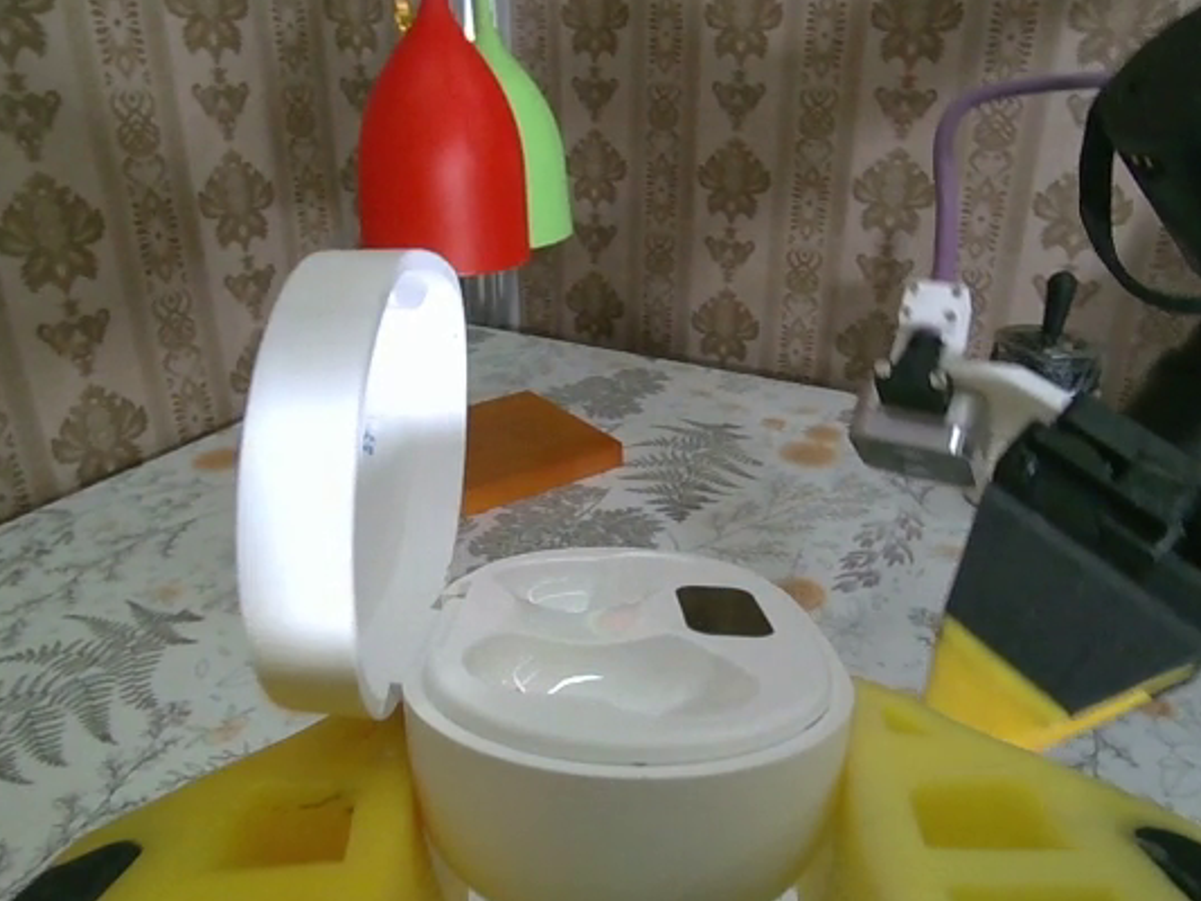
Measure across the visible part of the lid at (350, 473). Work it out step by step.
Actual span ≈ 3.6 cm
Endpoints: (332, 711), (368, 251)
Span in pixels = sqrt((368 - 332)^2 + (711 - 251)^2) = 461 px
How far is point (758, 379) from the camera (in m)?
0.763
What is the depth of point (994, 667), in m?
0.206
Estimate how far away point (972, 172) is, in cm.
68.4
